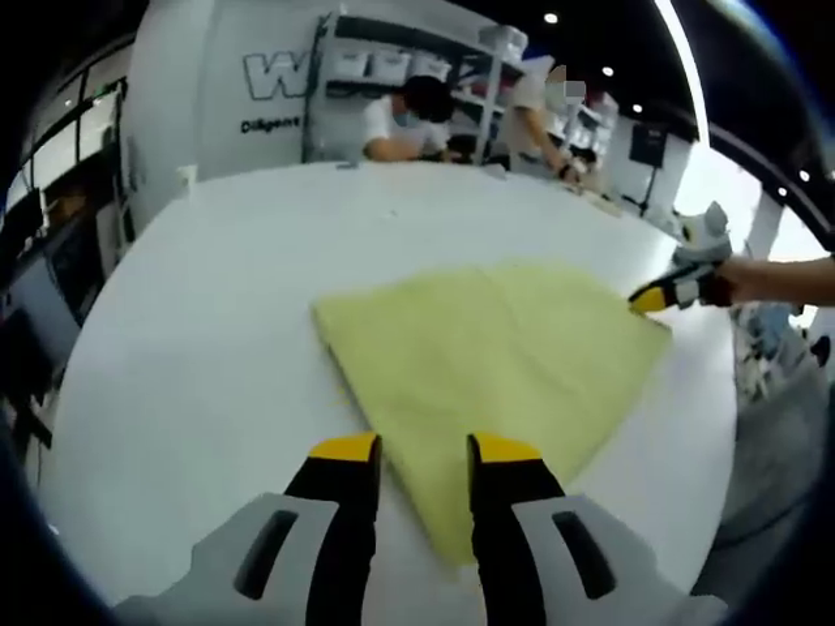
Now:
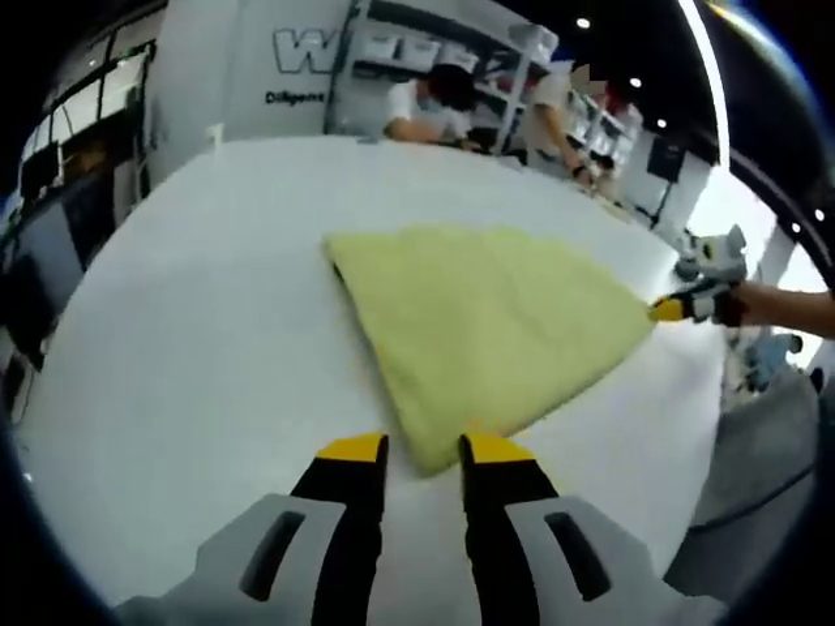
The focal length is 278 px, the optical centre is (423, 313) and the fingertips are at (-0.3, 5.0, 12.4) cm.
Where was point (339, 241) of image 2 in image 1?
[328, 310]
